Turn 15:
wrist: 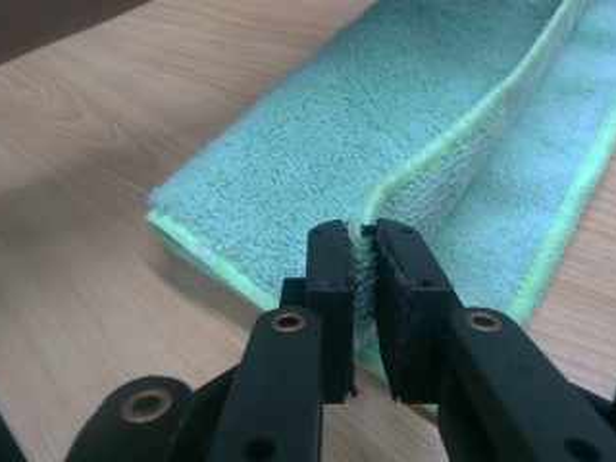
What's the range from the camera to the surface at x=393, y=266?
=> 8.0 cm.
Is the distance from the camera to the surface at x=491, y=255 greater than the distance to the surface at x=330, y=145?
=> No.
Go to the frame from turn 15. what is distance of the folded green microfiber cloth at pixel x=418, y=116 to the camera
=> 16.8 cm.
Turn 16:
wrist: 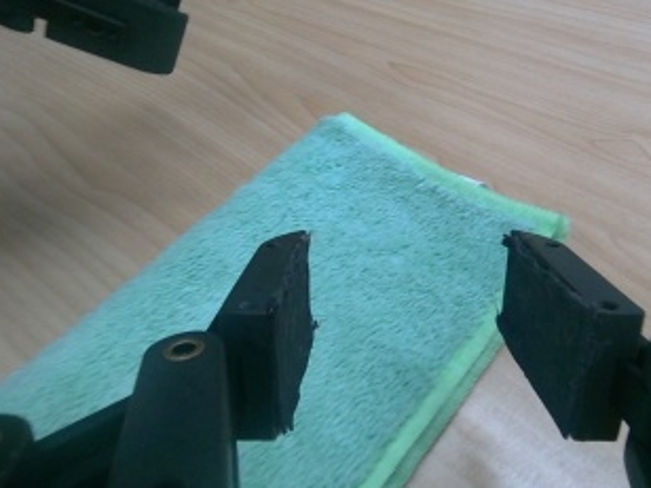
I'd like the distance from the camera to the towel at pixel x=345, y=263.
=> 18.0 cm.
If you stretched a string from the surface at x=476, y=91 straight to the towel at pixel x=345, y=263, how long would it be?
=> 13.5 cm.
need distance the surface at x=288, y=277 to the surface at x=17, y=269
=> 19.1 cm.
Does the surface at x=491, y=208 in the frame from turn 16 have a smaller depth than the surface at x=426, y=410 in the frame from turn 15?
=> No.
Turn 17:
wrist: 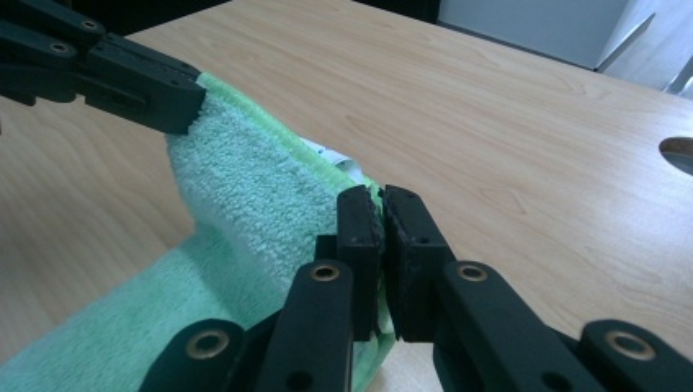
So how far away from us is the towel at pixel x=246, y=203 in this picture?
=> 11.2 cm.
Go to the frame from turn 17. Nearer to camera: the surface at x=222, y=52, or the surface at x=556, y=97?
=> The surface at x=556, y=97.
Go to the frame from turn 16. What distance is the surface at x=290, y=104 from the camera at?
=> 26.4 cm.
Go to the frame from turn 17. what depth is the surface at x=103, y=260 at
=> 20.9 cm.
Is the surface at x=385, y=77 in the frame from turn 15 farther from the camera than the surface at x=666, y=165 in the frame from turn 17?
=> No.
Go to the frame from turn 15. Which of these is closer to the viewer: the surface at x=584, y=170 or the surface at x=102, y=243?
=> The surface at x=584, y=170.
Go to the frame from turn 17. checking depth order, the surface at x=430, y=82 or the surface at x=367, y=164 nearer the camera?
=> The surface at x=367, y=164.
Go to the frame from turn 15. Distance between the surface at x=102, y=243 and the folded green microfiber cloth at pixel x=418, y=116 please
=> 13.9 cm.
